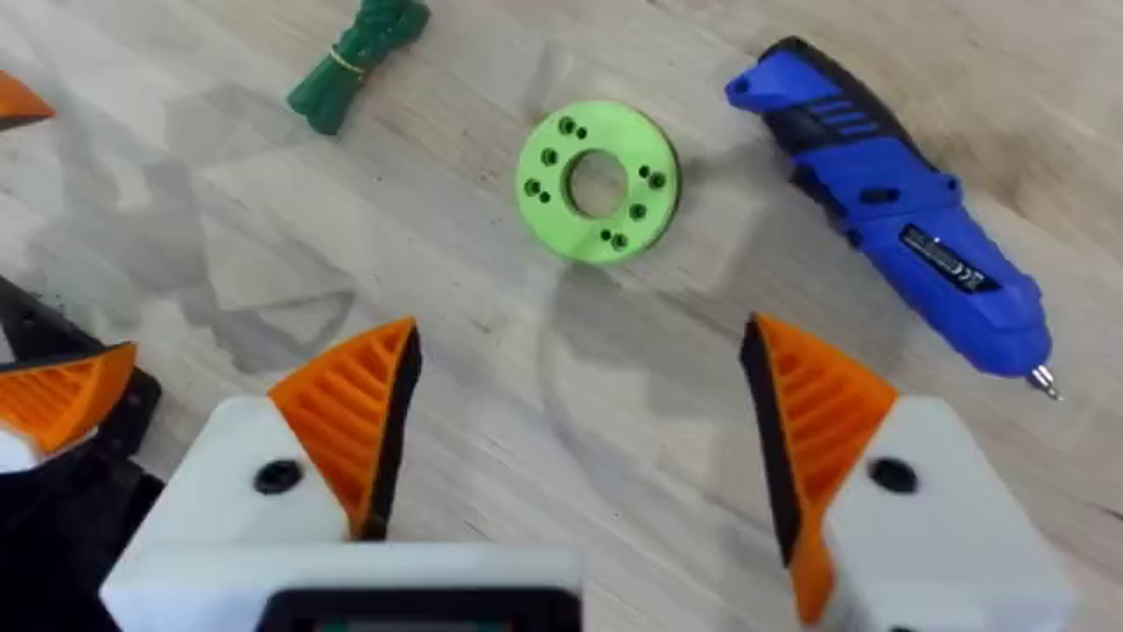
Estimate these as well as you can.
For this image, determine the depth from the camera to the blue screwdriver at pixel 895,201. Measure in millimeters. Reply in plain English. The distance from the camera to the blue screwdriver at pixel 895,201 is 307 mm.
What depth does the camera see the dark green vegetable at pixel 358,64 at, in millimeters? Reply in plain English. In this image, the depth of the dark green vegetable at pixel 358,64 is roughly 367 mm.
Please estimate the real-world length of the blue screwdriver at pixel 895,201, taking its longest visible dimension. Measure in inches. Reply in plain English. Measured along its longest side, the blue screwdriver at pixel 895,201 is about 8.0 in.
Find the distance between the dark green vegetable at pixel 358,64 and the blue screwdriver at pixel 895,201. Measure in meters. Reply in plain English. The segment joining the dark green vegetable at pixel 358,64 and the blue screwdriver at pixel 895,201 has a length of 0.296 m.
